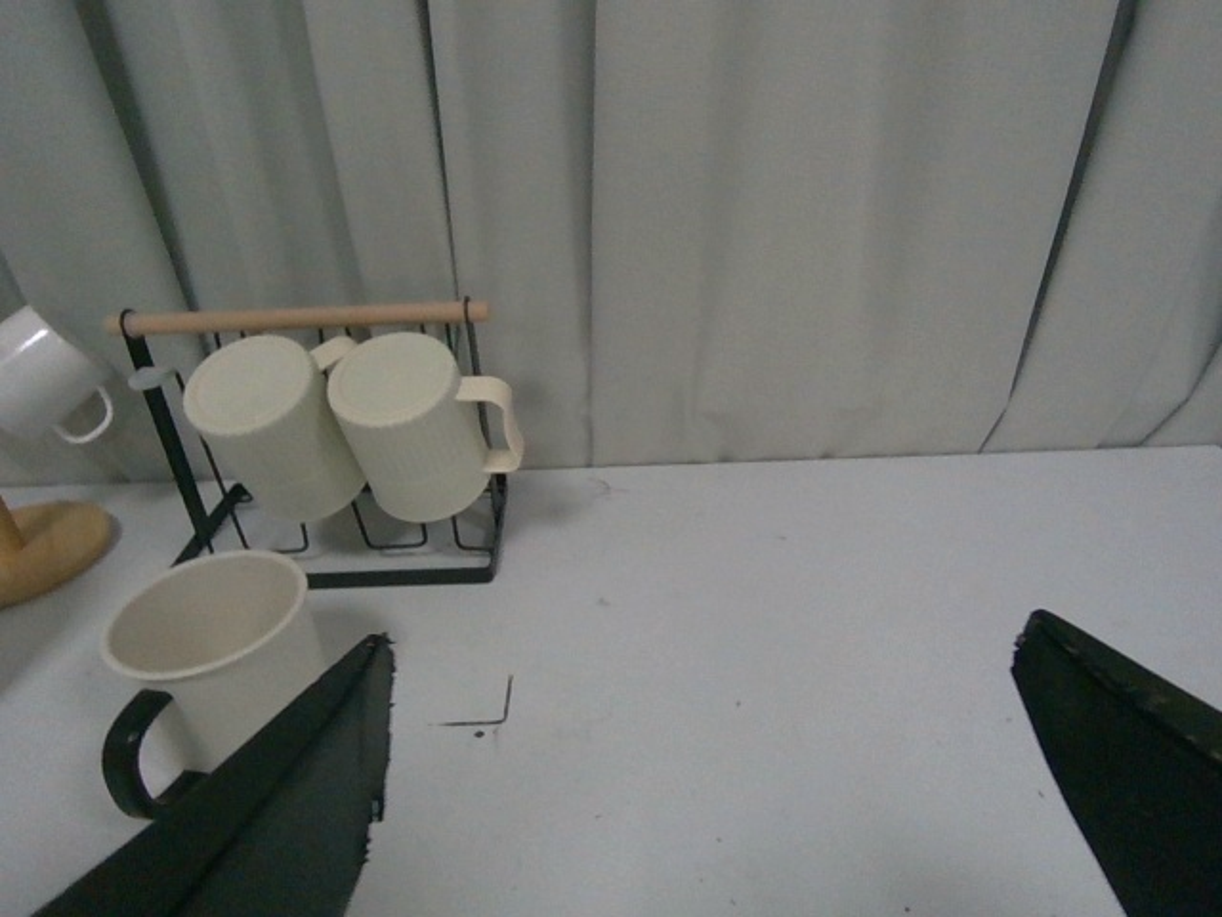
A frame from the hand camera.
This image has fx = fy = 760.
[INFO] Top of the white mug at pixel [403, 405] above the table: 17 cm
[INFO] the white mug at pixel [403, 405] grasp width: 10 cm
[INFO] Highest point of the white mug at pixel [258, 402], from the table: 17 cm
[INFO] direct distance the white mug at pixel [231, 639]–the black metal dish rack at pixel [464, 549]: 17 cm
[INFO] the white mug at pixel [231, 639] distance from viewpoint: 42 cm
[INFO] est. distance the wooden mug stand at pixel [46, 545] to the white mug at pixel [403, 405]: 34 cm
